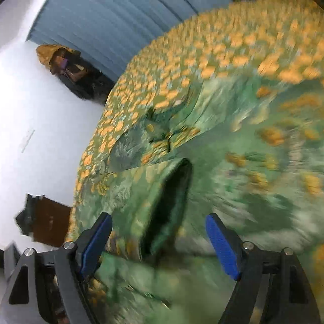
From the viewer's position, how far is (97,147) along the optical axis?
0.615m

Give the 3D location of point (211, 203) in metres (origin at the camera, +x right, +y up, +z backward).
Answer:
(0.053, -0.043, -0.153)

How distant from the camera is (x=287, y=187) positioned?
0.327ft

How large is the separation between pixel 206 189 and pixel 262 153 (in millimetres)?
74

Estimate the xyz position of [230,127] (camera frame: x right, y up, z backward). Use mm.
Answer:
(89, 46, -184)

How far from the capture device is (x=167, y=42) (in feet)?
2.687

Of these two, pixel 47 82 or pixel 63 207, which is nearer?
pixel 63 207

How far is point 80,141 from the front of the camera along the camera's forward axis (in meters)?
1.883

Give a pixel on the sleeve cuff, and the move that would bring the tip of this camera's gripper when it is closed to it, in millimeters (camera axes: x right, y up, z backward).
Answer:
[169,199], offset (11, -2, -58)

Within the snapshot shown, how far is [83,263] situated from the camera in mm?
58

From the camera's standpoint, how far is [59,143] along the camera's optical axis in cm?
161.9

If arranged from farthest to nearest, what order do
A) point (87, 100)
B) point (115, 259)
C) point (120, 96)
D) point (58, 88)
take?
point (87, 100), point (58, 88), point (120, 96), point (115, 259)

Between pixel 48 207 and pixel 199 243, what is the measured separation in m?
1.285

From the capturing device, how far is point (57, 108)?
5.408 ft

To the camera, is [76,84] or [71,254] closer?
[71,254]

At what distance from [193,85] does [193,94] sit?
1.23 inches

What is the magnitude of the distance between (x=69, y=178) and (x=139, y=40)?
2.044 metres

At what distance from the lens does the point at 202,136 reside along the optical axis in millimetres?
211
